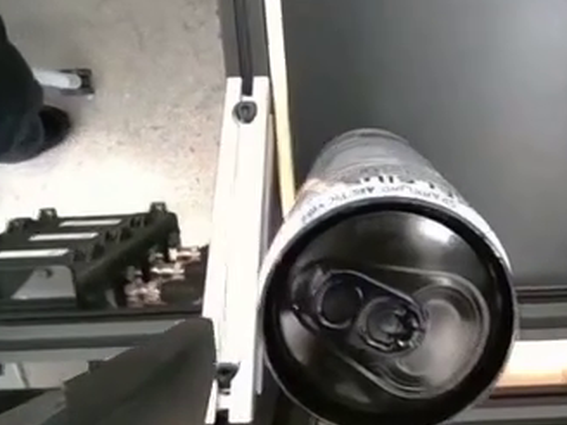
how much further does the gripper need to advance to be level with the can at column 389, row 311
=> 5 mm
